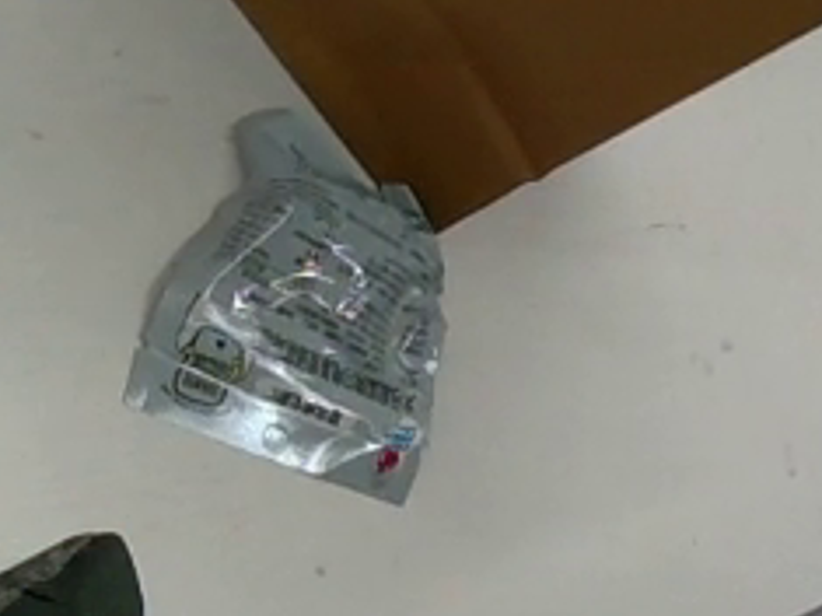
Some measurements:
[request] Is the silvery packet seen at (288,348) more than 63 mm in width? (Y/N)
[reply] Y
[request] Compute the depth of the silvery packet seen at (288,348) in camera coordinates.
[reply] 38.8 cm from the camera.
